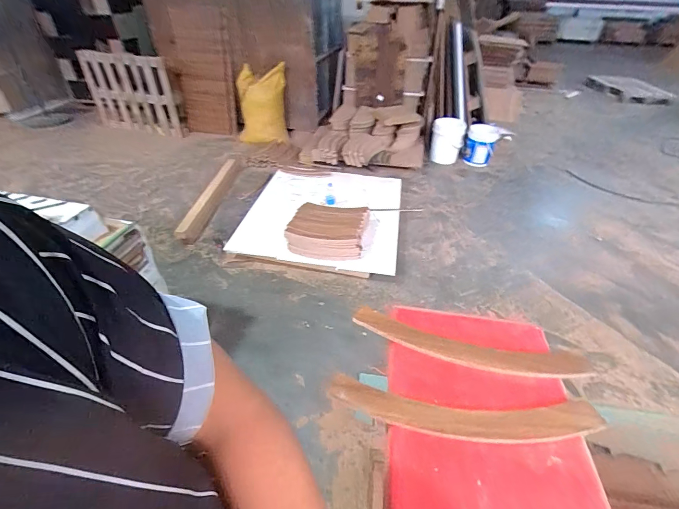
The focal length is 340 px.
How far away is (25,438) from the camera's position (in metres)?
0.157

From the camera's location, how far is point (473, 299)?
2062 mm

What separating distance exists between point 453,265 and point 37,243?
91.29 inches

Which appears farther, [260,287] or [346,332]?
[260,287]

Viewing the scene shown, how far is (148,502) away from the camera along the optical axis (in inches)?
8.45

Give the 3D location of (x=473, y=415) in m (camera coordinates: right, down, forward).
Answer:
(0.217, 0.261, 0.547)

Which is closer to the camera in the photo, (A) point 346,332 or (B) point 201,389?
(B) point 201,389

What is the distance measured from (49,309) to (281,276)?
79.33 inches

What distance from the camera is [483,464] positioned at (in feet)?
1.645

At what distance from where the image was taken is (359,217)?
2.175 metres

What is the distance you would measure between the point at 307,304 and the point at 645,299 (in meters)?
2.032

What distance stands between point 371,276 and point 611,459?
1.366 metres

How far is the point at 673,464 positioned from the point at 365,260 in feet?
5.384

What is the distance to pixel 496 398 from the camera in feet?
1.933

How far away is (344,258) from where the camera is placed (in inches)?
84.38

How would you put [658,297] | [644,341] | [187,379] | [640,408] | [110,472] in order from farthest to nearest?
[658,297] > [644,341] > [640,408] > [187,379] > [110,472]

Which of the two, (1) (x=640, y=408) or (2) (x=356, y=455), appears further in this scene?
(1) (x=640, y=408)

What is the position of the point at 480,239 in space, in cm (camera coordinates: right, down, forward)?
(106.5, -11.4, 254.4)

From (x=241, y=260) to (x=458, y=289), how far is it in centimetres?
141.2

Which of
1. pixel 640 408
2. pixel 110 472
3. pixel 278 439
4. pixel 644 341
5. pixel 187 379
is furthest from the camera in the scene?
pixel 644 341

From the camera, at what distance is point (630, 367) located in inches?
67.21

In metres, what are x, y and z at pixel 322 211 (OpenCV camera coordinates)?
(-0.115, -0.284, 2.234)

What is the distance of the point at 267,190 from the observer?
2806mm
